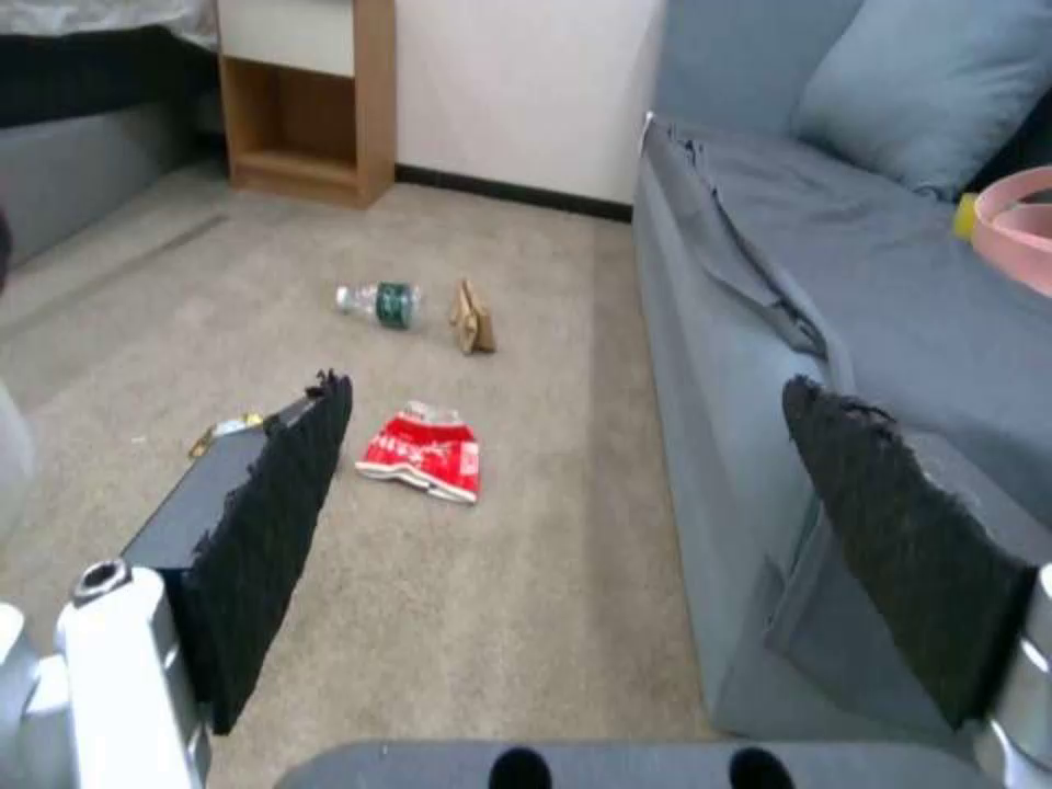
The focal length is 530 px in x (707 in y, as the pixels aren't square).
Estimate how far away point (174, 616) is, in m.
0.065
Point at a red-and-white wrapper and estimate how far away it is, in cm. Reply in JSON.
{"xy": [425, 447], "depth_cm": 75.0}
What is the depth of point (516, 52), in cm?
167.1
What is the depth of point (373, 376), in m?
0.919
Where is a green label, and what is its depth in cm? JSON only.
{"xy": [392, 294], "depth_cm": 102.3}
